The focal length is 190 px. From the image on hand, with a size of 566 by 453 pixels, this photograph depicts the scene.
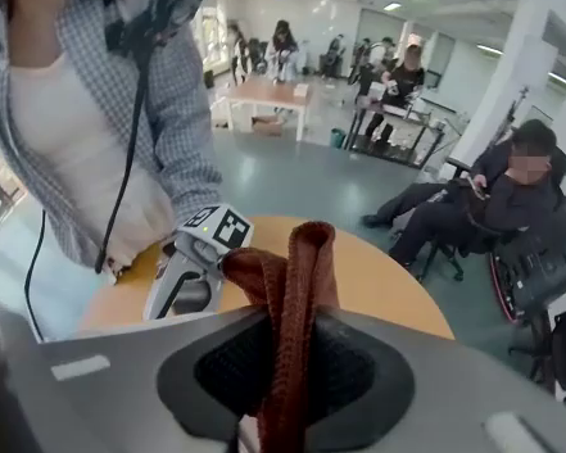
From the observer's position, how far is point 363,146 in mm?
2175

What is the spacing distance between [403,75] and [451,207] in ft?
6.044

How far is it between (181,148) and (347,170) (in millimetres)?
1977

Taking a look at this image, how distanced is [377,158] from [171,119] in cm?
242.0

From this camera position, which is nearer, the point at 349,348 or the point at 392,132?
the point at 349,348

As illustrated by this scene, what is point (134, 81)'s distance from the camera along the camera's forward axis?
0.702ft

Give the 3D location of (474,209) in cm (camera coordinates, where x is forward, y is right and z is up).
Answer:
(75.0, 99.6, 6.9)

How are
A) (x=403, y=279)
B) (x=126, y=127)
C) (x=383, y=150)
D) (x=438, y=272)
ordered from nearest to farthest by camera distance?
1. (x=126, y=127)
2. (x=403, y=279)
3. (x=438, y=272)
4. (x=383, y=150)

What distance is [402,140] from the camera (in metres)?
2.098

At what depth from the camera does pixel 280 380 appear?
0.295ft

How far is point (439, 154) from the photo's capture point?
6.726 feet

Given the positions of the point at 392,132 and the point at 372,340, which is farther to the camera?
the point at 392,132

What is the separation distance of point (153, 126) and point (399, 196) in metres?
1.377

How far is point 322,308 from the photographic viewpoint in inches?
3.88

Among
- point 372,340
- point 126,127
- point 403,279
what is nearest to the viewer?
point 372,340

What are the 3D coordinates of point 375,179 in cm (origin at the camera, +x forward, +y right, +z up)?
(193.2, 100.5, 51.0)

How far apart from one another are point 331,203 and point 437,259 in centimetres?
102.1

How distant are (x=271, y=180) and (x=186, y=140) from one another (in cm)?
160.2

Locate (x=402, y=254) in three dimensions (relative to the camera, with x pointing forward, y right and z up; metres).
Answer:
(1.124, 0.767, -0.193)

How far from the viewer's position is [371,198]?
1.768 metres

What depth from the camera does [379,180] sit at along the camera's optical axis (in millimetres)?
1926

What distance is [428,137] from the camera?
191.5 cm

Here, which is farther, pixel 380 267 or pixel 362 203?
pixel 362 203
